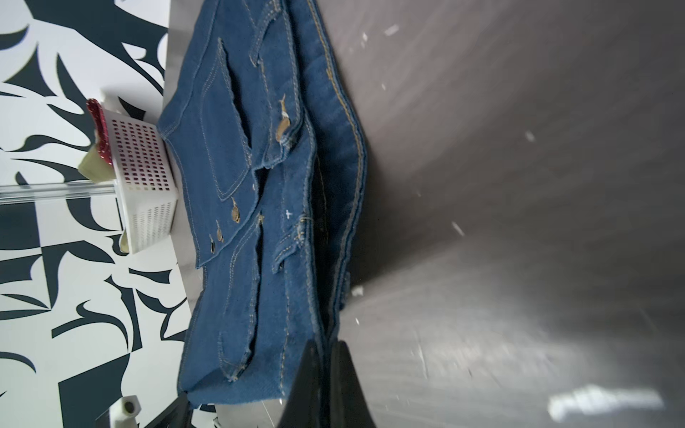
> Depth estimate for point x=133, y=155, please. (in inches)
Depth: 20.3 in.
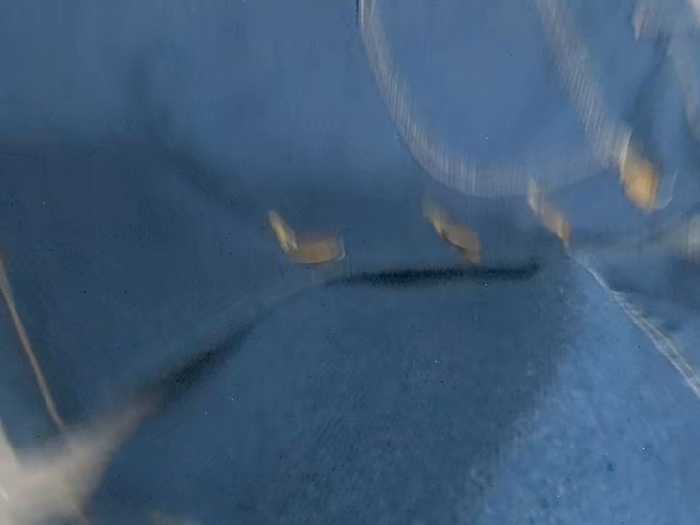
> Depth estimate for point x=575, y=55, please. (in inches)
Depth: 14.4 in.
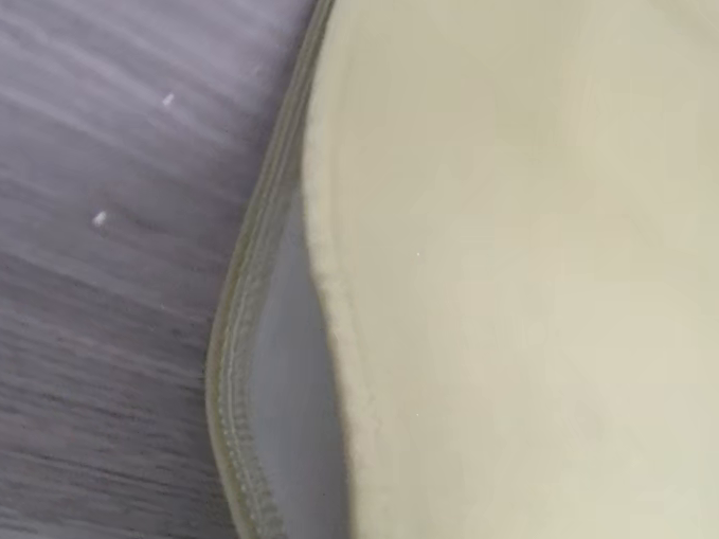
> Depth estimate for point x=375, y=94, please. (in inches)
Depth: 6.6 in.
